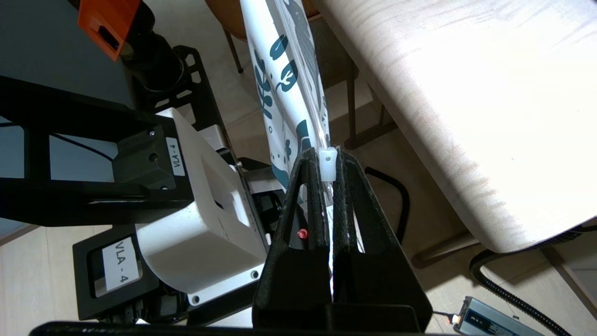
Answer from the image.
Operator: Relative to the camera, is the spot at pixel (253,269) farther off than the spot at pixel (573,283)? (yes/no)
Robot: No
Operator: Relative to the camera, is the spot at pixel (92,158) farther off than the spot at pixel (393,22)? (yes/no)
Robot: Yes
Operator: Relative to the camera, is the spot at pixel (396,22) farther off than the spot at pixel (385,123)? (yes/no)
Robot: No
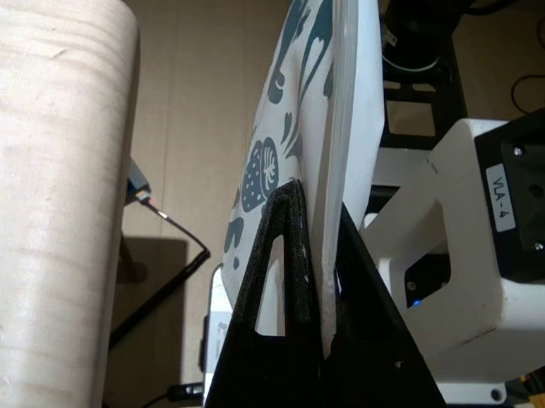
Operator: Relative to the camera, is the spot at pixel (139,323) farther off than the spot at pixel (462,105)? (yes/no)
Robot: Yes
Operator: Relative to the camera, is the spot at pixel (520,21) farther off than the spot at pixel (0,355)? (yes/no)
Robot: Yes
